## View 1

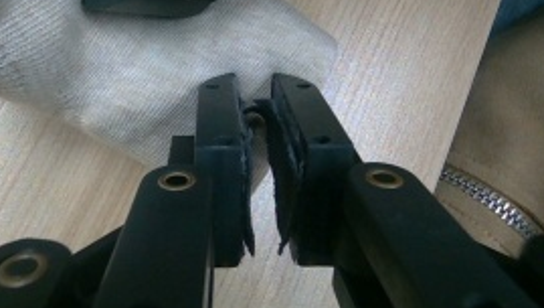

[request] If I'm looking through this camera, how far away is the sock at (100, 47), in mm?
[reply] 79 millimeters
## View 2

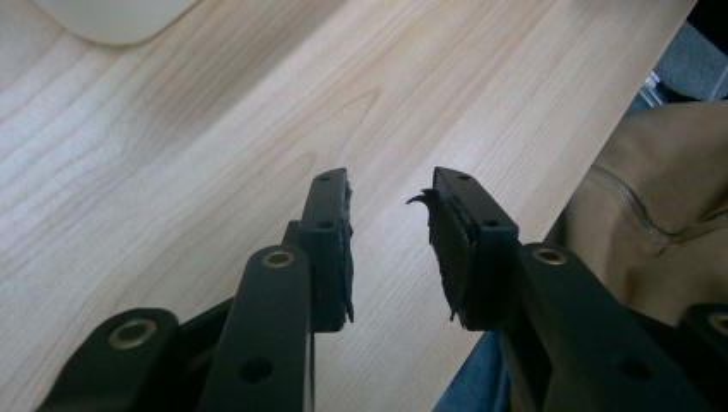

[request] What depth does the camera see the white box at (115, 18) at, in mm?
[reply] 149 millimeters
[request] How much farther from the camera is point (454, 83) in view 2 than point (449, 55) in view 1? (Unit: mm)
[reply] 60 millimeters
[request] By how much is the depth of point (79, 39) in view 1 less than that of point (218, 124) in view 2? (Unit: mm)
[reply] 91 millimeters
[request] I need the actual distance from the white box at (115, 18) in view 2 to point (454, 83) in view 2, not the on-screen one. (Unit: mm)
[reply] 161 millimeters
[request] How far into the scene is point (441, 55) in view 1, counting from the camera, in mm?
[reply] 145 millimeters
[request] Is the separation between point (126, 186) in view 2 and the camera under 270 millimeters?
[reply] yes
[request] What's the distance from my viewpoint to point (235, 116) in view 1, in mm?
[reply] 69 millimeters
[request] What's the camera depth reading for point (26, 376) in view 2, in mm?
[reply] 136 millimeters
